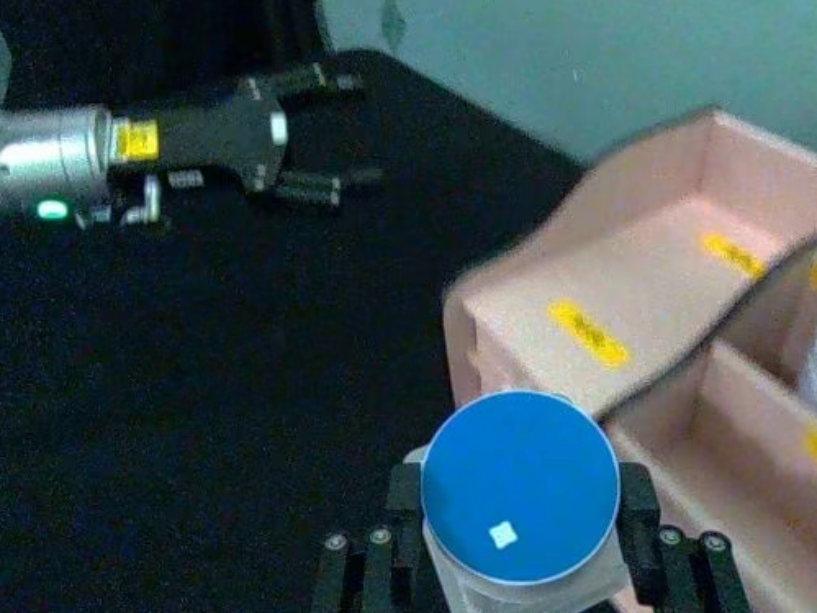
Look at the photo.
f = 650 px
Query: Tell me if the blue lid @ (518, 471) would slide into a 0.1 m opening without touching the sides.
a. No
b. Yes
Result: b. Yes
